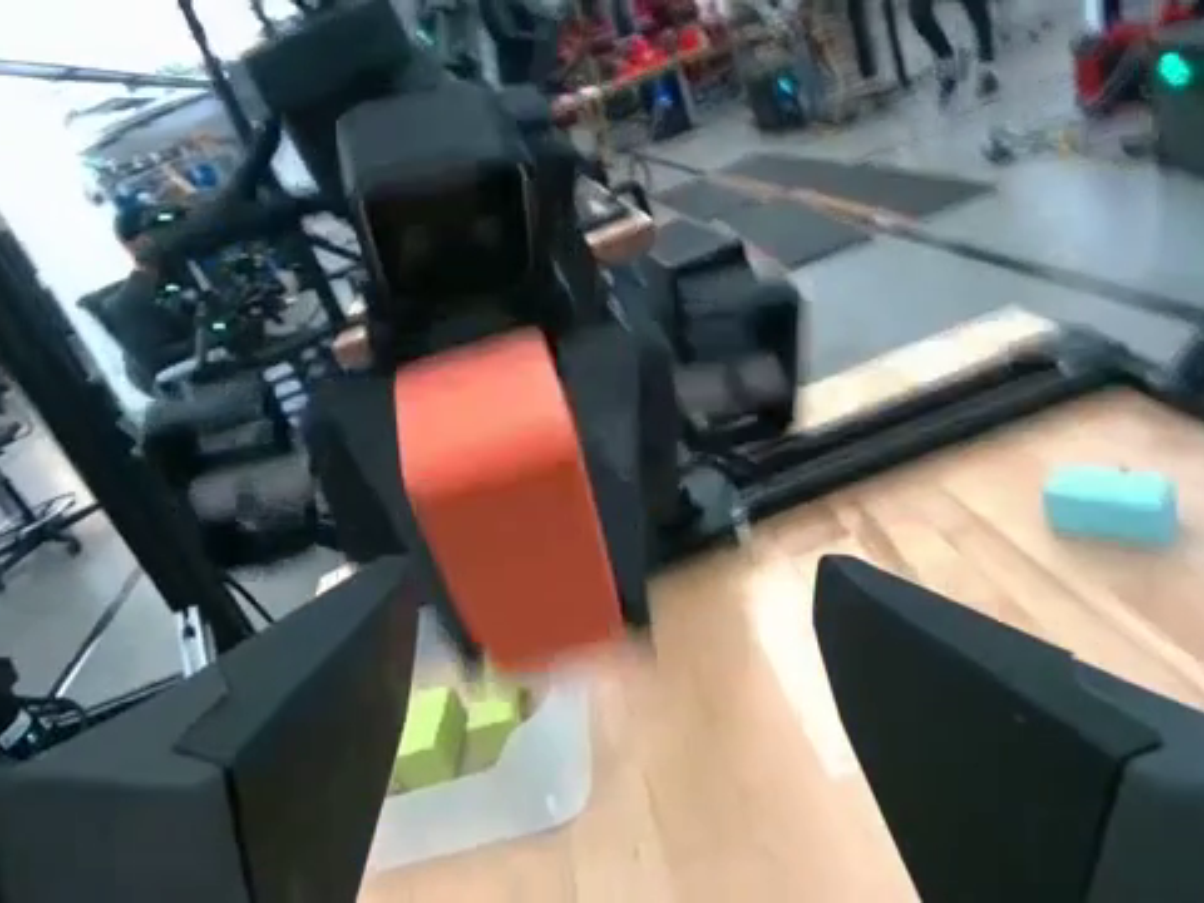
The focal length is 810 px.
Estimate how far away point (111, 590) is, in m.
3.19
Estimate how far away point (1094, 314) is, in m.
2.39
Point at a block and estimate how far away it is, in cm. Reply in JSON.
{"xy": [1104, 502], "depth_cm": 47.1}
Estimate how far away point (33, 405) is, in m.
0.55
